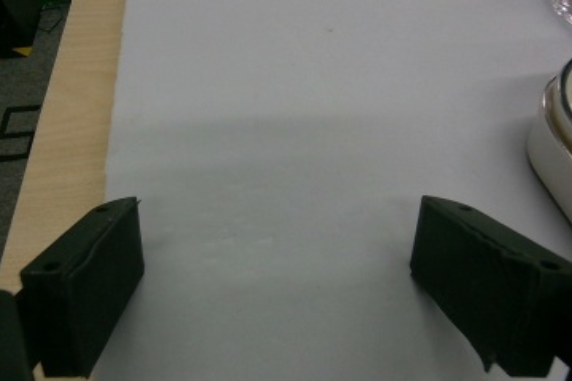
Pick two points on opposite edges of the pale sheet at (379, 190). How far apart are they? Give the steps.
Physical size ≈ 14.5 cm
Opposite edges: (107, 190), (542, 190)
Apparent size = 542 − 107 = 435 px
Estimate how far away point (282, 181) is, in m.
0.104
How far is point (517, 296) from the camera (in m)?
0.060
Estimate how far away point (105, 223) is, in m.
0.076
